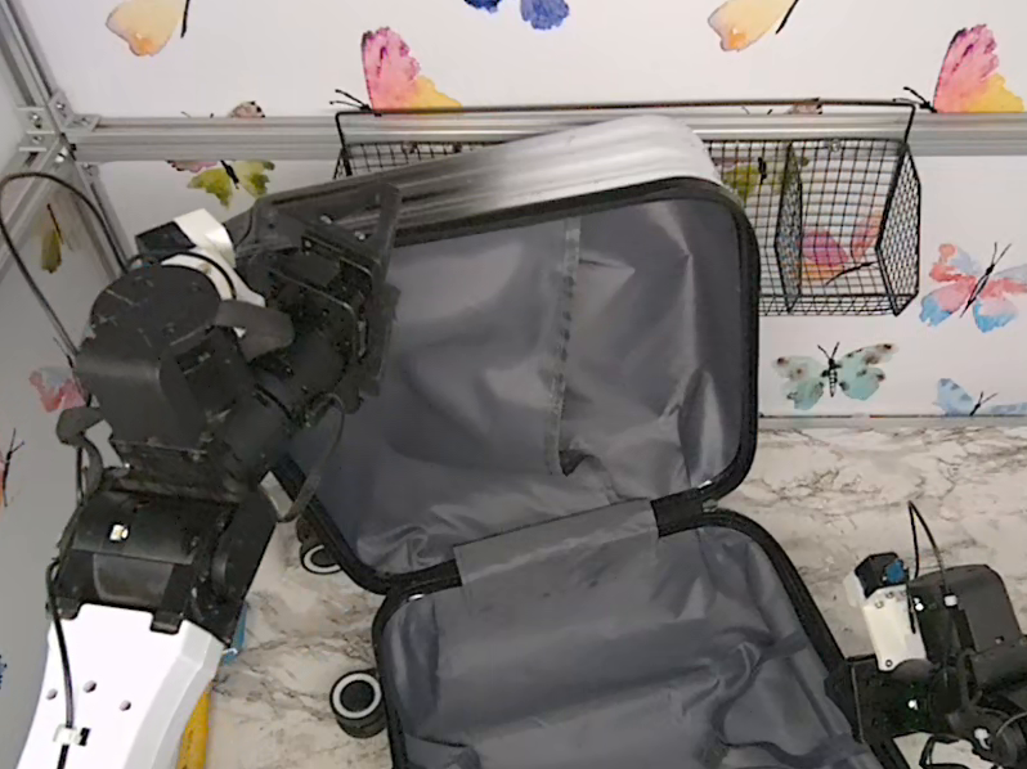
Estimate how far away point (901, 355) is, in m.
1.195
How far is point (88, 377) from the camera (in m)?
0.426
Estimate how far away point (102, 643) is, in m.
0.437
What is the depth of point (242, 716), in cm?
98.0
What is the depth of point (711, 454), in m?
0.996
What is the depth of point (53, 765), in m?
0.415
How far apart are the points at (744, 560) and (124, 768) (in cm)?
67.0
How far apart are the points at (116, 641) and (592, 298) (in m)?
0.556
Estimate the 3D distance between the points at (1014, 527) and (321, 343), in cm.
87.7
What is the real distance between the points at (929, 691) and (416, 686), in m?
0.480
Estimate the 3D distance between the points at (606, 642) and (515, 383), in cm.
34.1
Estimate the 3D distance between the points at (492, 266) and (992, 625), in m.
0.440
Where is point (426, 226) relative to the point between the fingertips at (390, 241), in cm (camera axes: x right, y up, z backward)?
1.5, 2.1, -4.1
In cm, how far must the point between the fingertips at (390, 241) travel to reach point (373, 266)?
10.2
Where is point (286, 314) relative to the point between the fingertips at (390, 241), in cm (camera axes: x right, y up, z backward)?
-4.0, -6.4, 8.0
